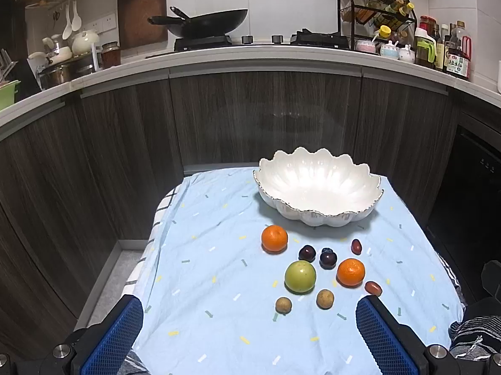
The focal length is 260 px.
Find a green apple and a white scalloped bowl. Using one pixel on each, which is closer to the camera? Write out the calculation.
Green apple: at (300, 277), depth ≈ 36.6 cm
White scalloped bowl: at (315, 189), depth ≈ 61.1 cm
Compare the depths: 36.6 < 61.1
Closer to the camera: green apple
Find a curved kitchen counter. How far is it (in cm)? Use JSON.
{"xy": [252, 59], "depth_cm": 63.4}
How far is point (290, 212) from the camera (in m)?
0.47
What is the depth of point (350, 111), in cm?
71.9
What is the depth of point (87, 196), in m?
0.84
